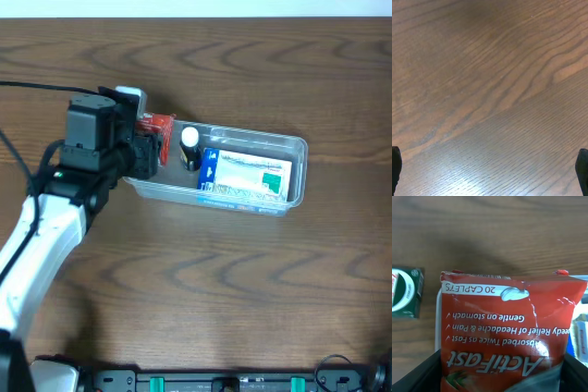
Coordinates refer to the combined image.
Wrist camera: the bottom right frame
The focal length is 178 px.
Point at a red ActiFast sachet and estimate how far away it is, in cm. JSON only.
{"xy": [509, 326], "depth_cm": 7.2}
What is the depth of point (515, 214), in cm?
32.2
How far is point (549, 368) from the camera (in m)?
0.07
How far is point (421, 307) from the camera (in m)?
0.24
